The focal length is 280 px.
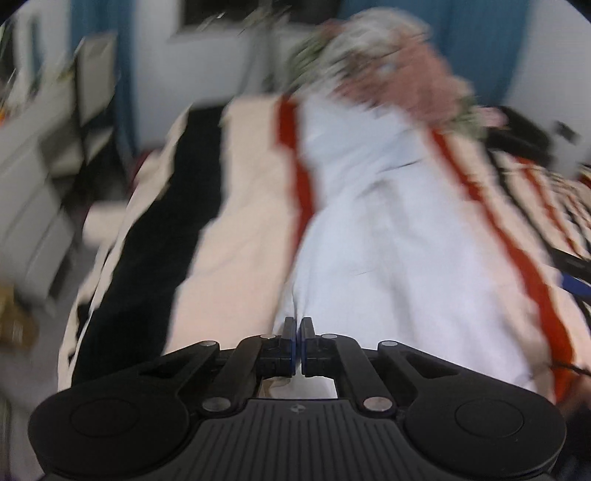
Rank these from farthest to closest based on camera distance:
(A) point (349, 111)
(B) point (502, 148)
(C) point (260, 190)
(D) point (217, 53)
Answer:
(D) point (217, 53) > (B) point (502, 148) > (A) point (349, 111) > (C) point (260, 190)

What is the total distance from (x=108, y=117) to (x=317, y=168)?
1356mm

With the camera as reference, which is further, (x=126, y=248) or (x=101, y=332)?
(x=126, y=248)

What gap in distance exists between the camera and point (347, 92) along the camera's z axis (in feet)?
3.59

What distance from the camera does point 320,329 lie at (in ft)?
0.79

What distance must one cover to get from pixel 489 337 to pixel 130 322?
0.37m

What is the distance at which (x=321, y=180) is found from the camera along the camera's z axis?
39.7 cm

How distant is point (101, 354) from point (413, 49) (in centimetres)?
142.0

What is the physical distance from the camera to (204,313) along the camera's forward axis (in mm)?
232

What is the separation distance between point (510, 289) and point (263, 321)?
1.137ft

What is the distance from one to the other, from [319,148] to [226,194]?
21.0 cm

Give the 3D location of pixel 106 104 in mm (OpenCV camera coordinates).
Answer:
(-888, -713, 889)

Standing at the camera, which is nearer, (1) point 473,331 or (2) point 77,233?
(1) point 473,331

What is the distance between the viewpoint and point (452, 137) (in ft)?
2.15

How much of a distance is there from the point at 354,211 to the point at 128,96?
5.729ft

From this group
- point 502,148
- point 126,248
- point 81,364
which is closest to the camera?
point 81,364

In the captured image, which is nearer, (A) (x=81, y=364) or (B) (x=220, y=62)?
(A) (x=81, y=364)

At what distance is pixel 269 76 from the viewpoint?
4.092ft

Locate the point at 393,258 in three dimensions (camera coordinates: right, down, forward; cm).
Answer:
(11.0, -0.1, 31.0)

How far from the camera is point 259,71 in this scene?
4.129ft

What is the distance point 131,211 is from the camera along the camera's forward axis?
287 millimetres

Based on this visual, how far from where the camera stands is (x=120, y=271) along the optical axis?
0.776ft

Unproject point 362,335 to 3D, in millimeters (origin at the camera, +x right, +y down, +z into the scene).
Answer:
(57, 69, 241)
